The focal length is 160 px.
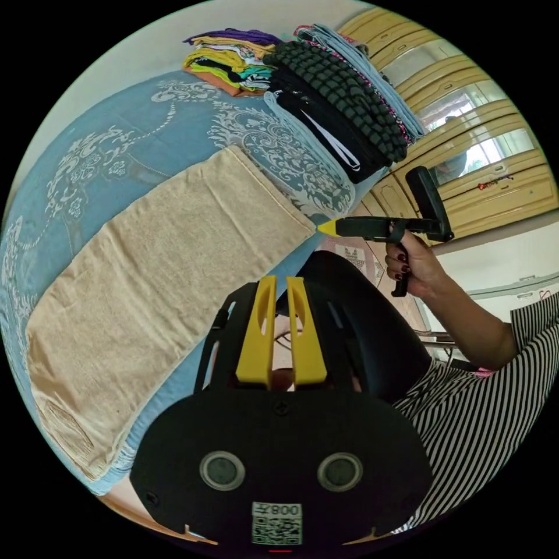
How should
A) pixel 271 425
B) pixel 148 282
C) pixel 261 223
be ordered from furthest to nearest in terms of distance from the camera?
1. pixel 261 223
2. pixel 148 282
3. pixel 271 425

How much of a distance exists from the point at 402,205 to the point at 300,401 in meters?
2.078

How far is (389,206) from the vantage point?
58.50 inches

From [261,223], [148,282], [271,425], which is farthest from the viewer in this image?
[261,223]

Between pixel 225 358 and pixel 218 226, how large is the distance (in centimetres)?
30.3

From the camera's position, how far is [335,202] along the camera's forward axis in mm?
460

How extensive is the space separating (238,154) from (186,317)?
1.372 ft

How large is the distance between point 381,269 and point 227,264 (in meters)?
1.952

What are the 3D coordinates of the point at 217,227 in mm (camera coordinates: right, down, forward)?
(-131, -116, 306)

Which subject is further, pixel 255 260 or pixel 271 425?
pixel 255 260

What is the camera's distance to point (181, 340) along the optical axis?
0.255 metres

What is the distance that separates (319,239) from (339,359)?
407 mm

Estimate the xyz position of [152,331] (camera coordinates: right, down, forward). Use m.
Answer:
(-0.233, 0.083, 0.234)

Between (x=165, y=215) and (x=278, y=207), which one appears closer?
(x=165, y=215)

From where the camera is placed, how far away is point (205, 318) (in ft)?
0.917

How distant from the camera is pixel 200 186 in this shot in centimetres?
30.1

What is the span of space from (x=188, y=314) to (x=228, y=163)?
364 mm

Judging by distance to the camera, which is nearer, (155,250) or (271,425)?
(271,425)

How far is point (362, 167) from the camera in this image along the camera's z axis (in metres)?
0.436

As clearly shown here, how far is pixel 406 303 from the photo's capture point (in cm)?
199.5

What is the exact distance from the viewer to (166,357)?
0.788 ft

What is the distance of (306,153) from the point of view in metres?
0.459

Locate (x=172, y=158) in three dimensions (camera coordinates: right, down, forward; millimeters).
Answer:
(-283, -326, 290)
